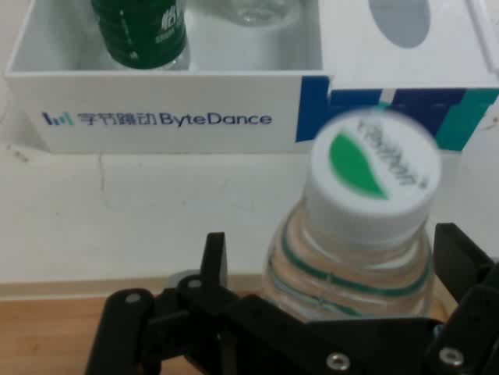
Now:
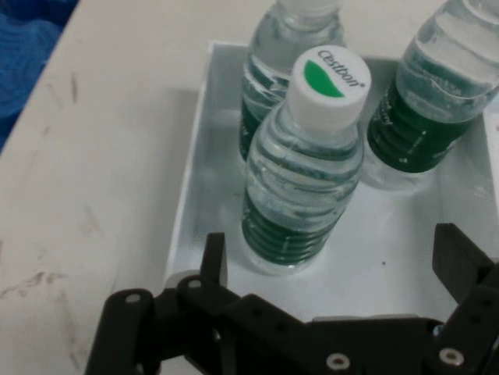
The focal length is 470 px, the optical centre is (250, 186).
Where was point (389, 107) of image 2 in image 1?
out of view
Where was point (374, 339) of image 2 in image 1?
on the gripper
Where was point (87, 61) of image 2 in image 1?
out of view
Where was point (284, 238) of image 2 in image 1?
[118, 16]
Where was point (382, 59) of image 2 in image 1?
out of view
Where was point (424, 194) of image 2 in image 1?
[291, 28]
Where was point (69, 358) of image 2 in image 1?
out of view
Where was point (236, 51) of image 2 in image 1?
out of view
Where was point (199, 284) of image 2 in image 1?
on the gripper
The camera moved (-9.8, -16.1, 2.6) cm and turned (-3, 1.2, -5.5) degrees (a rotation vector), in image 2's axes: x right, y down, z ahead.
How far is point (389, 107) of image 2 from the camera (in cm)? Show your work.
Match in image 1: out of view, so can't triangulate
Depth ≈ 31.7 cm
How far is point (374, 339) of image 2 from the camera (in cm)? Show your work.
Match in image 1: it moves with the camera, so can't triangulate
Depth ≈ 11.1 cm
